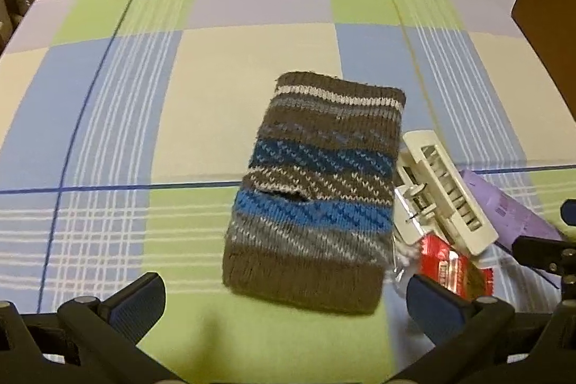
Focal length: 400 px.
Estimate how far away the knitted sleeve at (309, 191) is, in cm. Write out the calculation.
Real size: about 8.6 cm
Opposite edges: (242, 178), (392, 207)
Apparent size = sqrt((392 - 242)^2 + (207 - 178)^2) = 153 px
Distance from the camera = focal length * real size / apparent size = 400 * 8.6 / 153 = 22.5 cm
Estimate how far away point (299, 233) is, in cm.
20.9
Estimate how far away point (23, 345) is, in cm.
6.4
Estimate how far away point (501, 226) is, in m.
0.231
